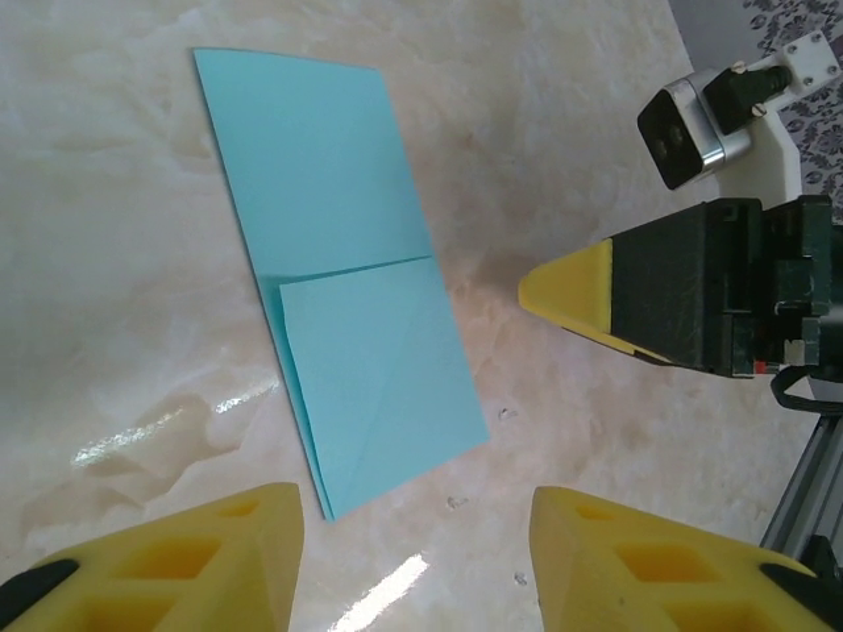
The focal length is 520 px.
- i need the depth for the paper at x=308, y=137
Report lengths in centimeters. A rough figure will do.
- 23 cm
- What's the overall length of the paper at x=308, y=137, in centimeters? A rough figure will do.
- 19 cm
